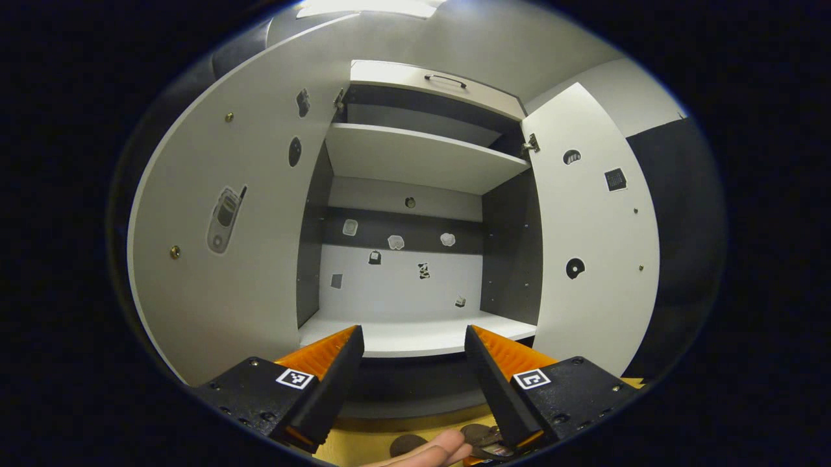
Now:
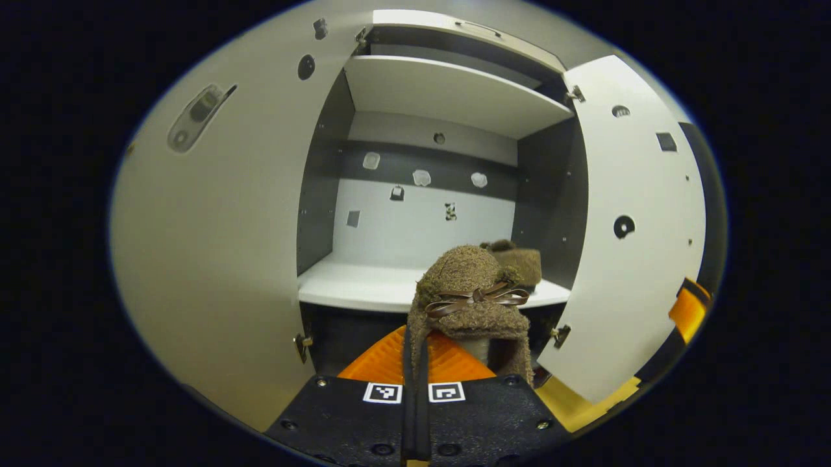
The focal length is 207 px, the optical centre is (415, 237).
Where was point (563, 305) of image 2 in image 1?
[532, 338]
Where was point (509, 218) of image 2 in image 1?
[478, 271]
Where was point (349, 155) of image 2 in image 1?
[330, 223]
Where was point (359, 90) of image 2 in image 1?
[337, 157]
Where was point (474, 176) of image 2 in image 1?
[443, 237]
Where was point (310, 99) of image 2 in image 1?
[299, 181]
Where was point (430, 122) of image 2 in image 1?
[401, 187]
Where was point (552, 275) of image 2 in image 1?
[520, 316]
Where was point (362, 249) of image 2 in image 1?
[346, 308]
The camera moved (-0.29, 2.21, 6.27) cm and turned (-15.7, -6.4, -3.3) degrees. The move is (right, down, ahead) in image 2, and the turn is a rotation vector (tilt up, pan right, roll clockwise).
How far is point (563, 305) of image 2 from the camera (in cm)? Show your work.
In image 1: (532, 338)
Lens distortion: too large to triangulate
Depth by eye: about 30.9 cm
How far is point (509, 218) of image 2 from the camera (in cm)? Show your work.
In image 1: (478, 271)
Lens distortion: small
Corrected for the turn = (478, 271) rotated by (15.7, 6.4, 3.3) degrees = (503, 218)
Disparity in x = 503 - 509 = -6 px, too small to triangulate
Depth by eye: about 55.2 cm
